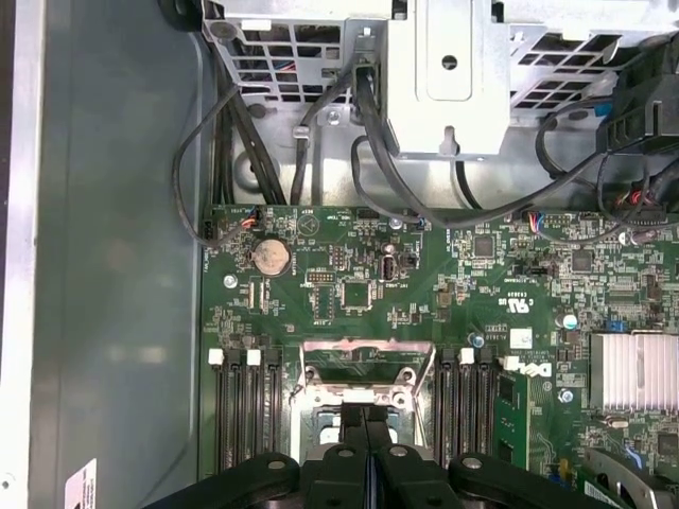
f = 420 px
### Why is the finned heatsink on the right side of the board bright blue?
It isn't blue; it's silvery.

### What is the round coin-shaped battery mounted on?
The round battery is mounted on the green circuit board.

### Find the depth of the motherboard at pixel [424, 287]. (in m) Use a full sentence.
The z-distance from the camera to the motherboard at pixel [424, 287] is 0.243m.

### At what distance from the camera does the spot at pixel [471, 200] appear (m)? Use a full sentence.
The spot at pixel [471, 200] lies at roughly 0.247m from the camera.

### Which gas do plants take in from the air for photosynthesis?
Carbon dioxide

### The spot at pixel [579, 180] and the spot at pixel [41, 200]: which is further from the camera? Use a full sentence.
Looking at the spot at pixel [579, 180] and the spot at pixel [41, 200], the one further back is the spot at pixel [579, 180].

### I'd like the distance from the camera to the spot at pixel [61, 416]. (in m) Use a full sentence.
Judging by eye, the spot at pixel [61, 416] is 0.114m from the camera.

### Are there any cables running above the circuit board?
Yes, dark cables run across the top part of the board.

